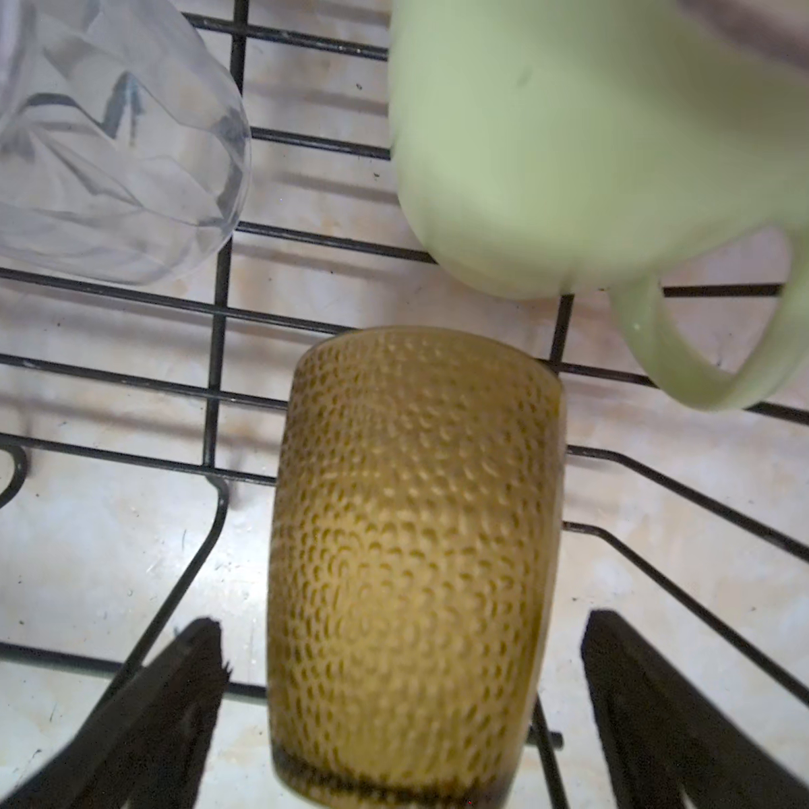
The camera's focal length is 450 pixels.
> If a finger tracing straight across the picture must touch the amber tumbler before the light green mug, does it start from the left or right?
left
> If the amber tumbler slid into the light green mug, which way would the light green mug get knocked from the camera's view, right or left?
right
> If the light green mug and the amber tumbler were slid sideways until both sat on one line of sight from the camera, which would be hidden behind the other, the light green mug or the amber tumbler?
the amber tumbler
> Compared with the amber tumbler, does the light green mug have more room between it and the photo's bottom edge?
yes
